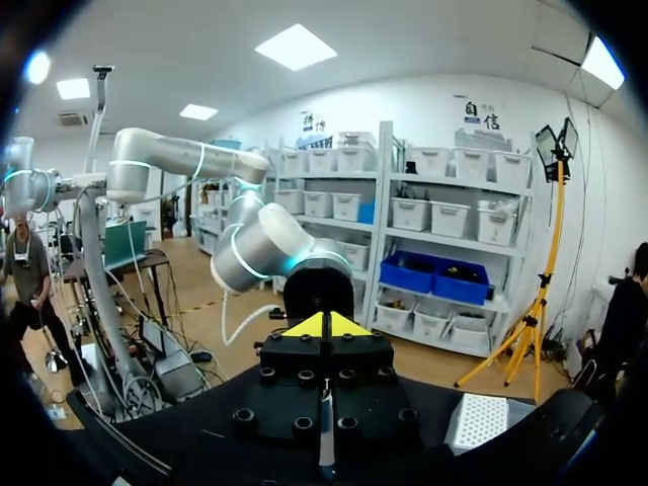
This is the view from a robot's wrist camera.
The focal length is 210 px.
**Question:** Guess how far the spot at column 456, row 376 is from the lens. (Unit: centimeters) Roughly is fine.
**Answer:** It's about 111 centimeters away.

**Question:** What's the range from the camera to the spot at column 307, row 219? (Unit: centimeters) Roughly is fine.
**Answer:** 200 centimeters.

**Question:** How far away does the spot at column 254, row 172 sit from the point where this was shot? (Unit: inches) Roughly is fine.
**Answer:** It's about 24 inches away.

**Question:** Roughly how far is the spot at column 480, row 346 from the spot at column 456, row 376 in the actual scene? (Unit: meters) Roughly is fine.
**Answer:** Just about 0.35 meters.

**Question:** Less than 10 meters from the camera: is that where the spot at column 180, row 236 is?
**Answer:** yep

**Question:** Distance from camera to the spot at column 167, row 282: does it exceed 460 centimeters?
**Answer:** nope

